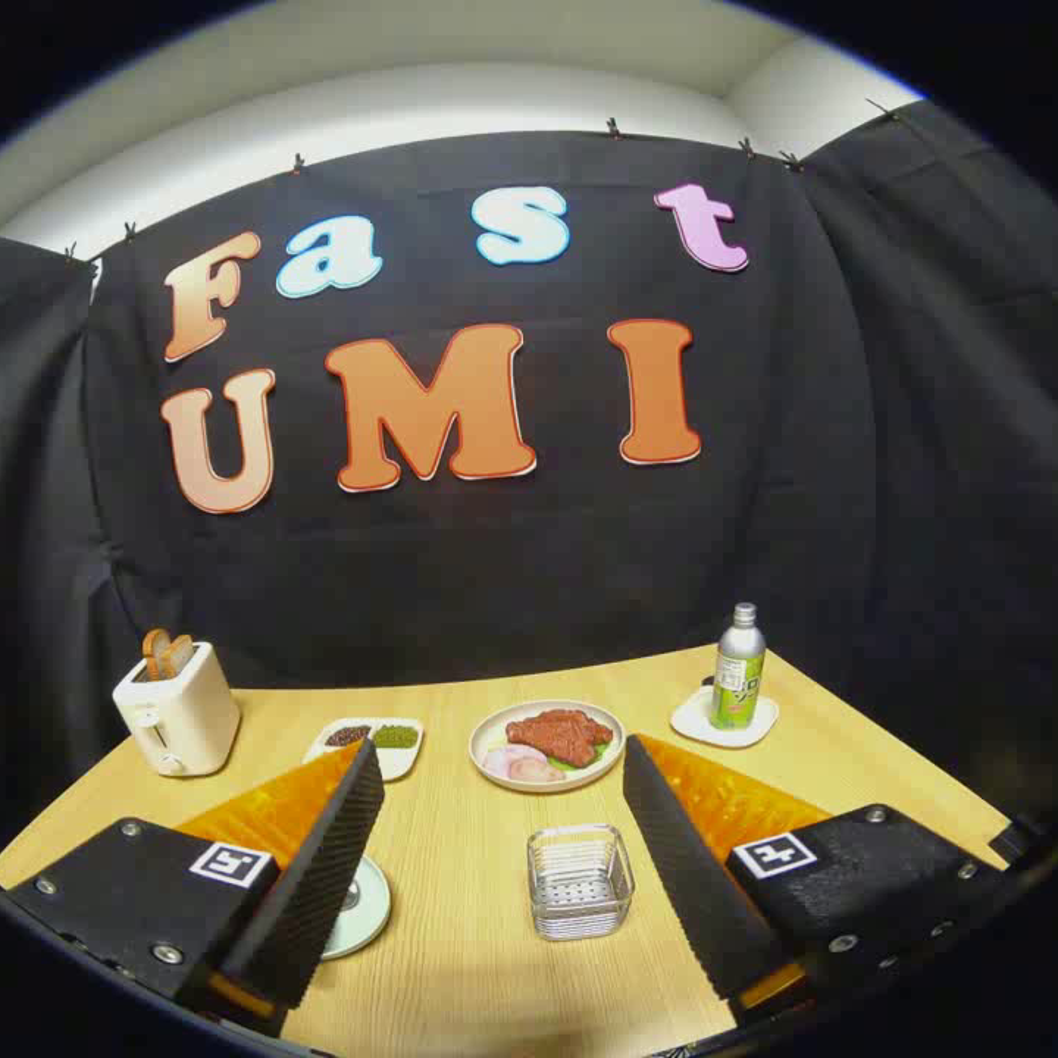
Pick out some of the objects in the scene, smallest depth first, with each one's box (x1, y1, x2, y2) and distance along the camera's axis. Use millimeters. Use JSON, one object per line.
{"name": "white toaster", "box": [112, 642, 241, 777], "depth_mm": 490}
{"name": "green bottle", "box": [711, 602, 766, 730], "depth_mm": 500}
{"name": "brown cooked meat", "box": [507, 710, 613, 767], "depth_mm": 549}
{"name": "white divided dish", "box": [672, 686, 780, 748], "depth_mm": 571}
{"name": "pink letter", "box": [654, 184, 748, 272], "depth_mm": 686}
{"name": "light blue letter", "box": [472, 187, 570, 266], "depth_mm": 713}
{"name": "light blue letter", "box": [276, 216, 384, 298], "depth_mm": 727}
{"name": "orange letter", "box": [165, 232, 260, 363], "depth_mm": 732}
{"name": "orange letter", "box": [326, 325, 536, 492], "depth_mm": 794}
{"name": "orange letter", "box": [162, 369, 276, 514], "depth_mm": 806}
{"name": "orange letter", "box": [608, 319, 701, 464], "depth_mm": 807}

